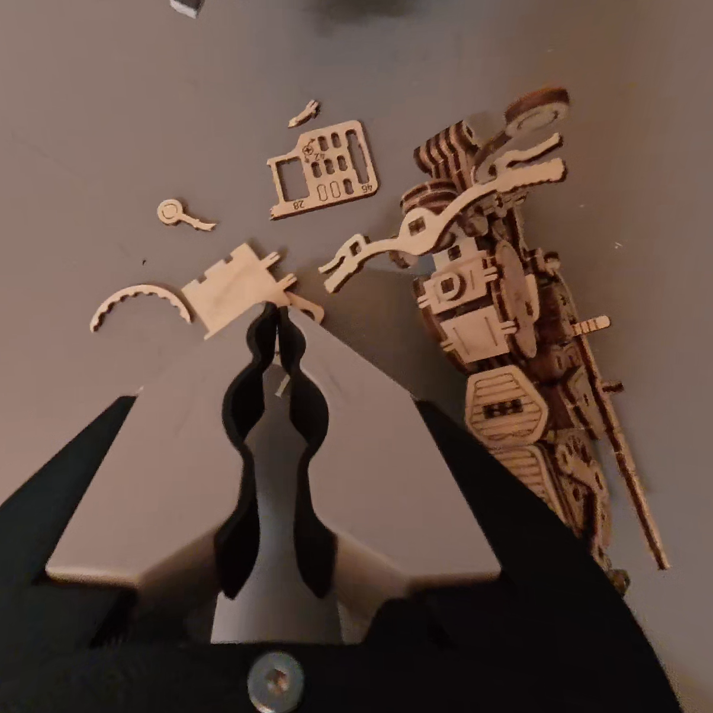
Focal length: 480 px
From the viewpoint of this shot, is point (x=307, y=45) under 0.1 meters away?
No

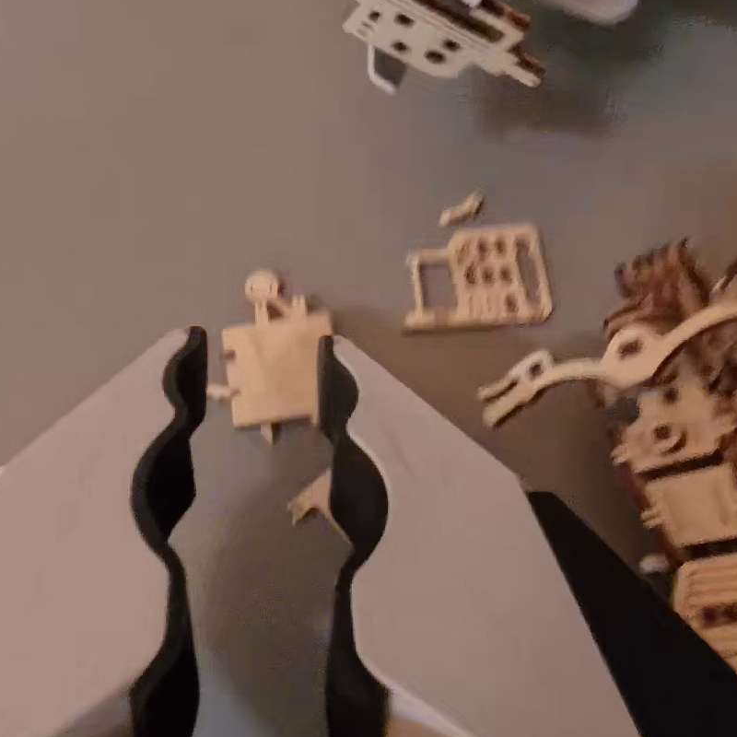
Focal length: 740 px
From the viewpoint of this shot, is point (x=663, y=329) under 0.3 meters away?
Yes

